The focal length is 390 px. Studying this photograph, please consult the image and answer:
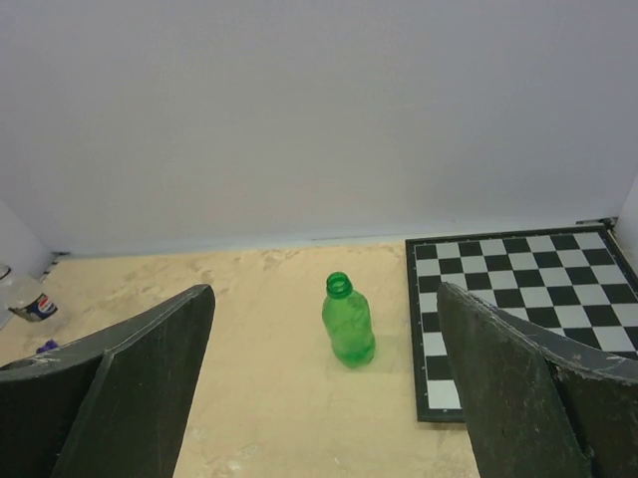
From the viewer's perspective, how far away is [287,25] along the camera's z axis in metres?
0.526

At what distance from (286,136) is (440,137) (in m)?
0.244

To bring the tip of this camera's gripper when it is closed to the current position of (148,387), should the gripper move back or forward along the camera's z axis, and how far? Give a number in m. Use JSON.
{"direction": "back", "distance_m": 0.054}

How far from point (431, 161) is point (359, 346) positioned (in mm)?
323

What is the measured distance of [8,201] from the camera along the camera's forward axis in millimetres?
821

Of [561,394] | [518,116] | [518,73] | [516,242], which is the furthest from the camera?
[516,242]

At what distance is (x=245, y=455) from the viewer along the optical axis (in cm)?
48.6

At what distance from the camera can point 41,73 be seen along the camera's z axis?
0.615 metres

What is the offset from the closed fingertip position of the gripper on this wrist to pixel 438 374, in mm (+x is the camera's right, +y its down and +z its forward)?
(142, 147, 345)

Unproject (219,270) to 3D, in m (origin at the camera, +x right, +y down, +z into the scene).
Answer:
(-0.205, 0.048, 0.751)

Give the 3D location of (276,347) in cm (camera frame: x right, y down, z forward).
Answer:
(-7.7, 15.5, 59.7)

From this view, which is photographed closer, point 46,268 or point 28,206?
point 28,206

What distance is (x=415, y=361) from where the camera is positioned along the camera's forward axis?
0.515 meters

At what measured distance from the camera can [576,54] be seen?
0.507 m

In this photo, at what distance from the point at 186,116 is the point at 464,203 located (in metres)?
0.490

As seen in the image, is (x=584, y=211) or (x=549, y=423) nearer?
(x=549, y=423)

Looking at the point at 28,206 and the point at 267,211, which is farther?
the point at 28,206

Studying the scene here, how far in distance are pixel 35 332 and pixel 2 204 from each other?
30.6 centimetres

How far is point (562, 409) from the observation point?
71mm

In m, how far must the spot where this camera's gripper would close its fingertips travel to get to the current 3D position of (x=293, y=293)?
0.530

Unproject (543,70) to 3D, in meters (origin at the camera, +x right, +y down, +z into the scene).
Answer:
(0.294, -0.237, 0.525)

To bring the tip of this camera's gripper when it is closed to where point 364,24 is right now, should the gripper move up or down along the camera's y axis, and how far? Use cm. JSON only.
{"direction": "up", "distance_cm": 31.0}

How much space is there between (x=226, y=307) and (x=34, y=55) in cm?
49.4

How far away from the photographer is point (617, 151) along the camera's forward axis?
589 millimetres

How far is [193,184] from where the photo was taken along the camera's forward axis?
0.728 m

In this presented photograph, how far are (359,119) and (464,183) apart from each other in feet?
0.684

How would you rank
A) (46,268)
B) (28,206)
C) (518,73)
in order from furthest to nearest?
(46,268) > (28,206) > (518,73)
